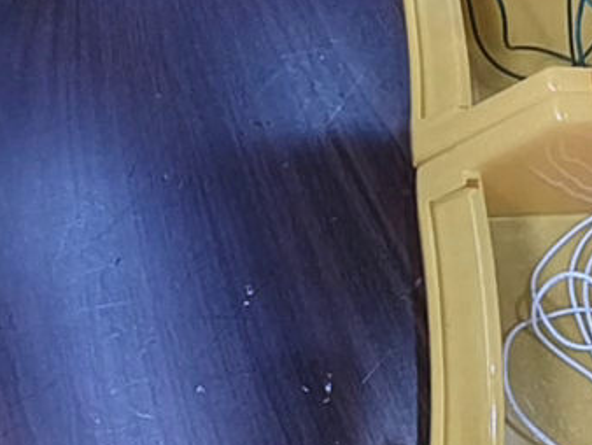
When you look at this photo, can you tell me which of the two, the point at [550, 360] or the point at [289, 251], is positioned farther away from the camera that took it? Format: JSON
Answer: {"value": "point at [289, 251]"}
For this image, determine the depth of the point at [393, 374]. I need it in m. Format: JSON
Answer: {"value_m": 0.215}
how much farther is the point at [247, 109] compared to the point at [580, 169]
I need it in m. Format: JSON
Answer: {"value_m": 0.084}
Give the 3D distance separating the point at [393, 374] and the point at [247, 109]. I need it in m. Format: JSON
Answer: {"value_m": 0.131}
What's the depth to the point at [400, 169], in m? Format: JSON
Answer: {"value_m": 0.242}
The point at [400, 169] from the point at [550, 360], distance, in m? Format: JSON
Answer: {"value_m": 0.098}
